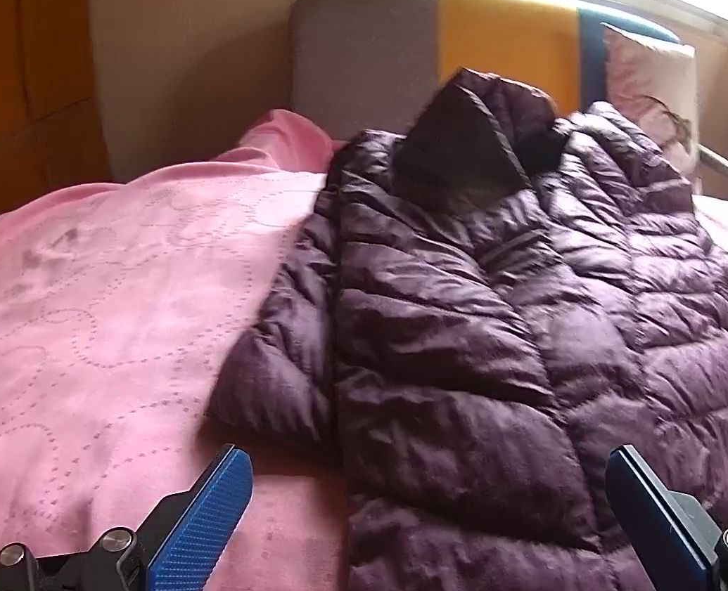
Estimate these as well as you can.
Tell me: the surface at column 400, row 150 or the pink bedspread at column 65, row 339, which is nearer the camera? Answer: the pink bedspread at column 65, row 339
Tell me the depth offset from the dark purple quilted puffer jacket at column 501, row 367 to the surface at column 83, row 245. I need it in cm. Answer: approximately 25.2cm
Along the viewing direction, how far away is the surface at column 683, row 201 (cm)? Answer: approximately 38.5cm
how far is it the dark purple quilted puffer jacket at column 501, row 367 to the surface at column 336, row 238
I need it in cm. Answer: approximately 20.1cm
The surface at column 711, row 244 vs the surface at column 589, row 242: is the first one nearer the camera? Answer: no
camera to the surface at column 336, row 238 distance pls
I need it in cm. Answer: approximately 35.2cm
